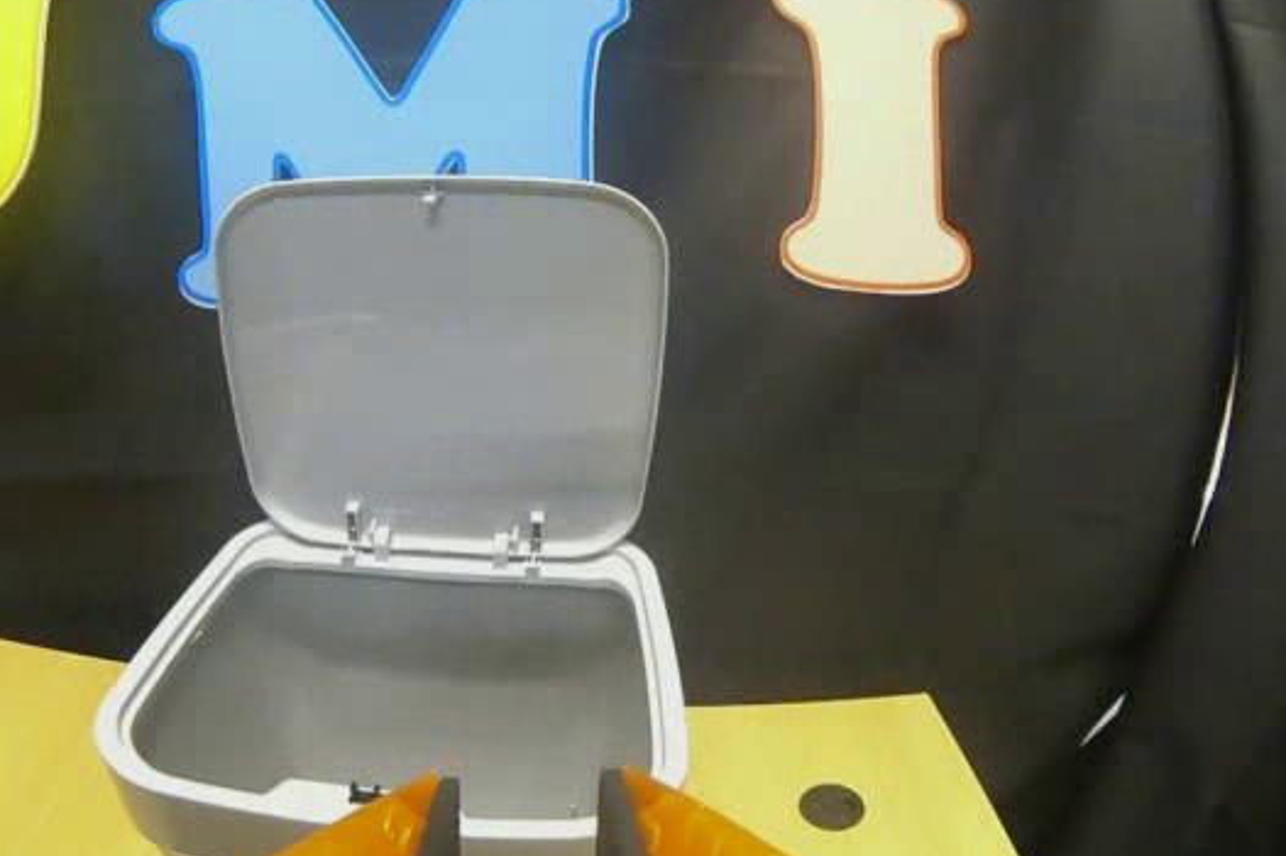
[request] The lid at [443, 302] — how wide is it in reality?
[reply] about 193 millimeters
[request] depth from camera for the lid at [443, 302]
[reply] about 319 millimeters
